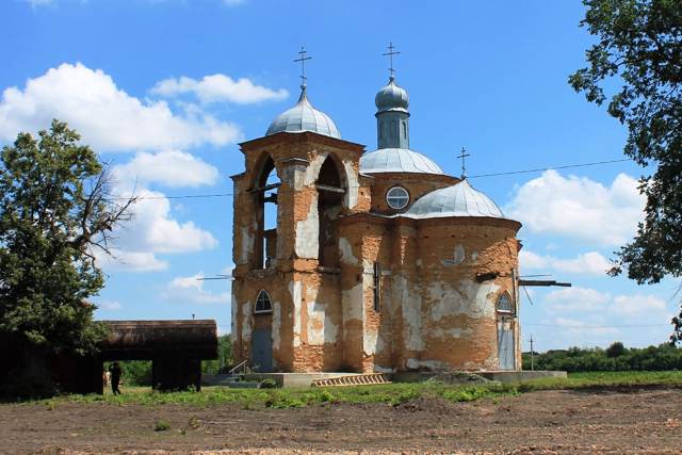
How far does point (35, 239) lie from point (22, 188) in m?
1.64

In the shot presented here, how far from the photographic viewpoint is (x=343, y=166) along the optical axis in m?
35.6

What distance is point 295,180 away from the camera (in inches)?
1313

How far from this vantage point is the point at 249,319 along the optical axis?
113 ft

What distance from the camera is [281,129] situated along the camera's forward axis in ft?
118

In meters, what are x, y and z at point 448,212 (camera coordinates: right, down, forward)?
(4.26, -0.59, 35.16)

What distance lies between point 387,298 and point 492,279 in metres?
4.15

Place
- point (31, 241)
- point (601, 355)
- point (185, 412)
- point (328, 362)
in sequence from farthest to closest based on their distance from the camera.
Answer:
point (601, 355)
point (328, 362)
point (31, 241)
point (185, 412)

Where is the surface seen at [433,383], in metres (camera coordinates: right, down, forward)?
(3.06, 5.17, 29.34)

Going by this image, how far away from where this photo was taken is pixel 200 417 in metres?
18.7

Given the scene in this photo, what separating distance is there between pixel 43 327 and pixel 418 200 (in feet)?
56.2

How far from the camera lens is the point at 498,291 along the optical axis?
113 feet

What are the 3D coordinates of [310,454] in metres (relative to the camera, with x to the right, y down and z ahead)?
(-0.44, 3.28, 12.77)

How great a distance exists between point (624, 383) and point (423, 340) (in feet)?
34.0

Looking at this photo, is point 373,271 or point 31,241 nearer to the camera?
point 31,241

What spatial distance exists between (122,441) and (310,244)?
18426mm

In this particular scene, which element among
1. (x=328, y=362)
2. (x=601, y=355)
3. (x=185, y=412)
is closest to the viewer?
(x=185, y=412)

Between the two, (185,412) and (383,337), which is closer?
(185,412)

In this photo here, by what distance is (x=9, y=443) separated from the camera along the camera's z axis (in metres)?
15.4

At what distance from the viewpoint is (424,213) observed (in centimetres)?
3575

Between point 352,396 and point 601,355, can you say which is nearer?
point 352,396

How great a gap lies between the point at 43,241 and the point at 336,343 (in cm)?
1281

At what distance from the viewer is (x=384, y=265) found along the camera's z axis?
34.7m
